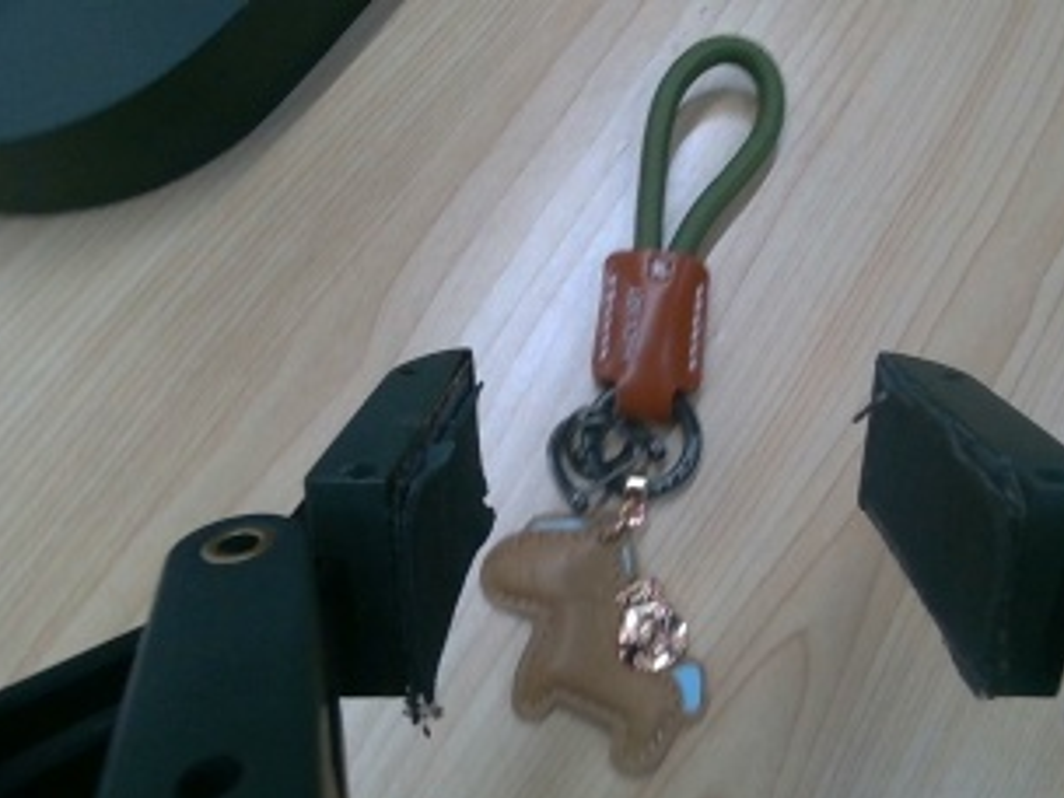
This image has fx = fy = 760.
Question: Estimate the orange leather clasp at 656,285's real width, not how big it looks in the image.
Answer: Around 25 mm across.

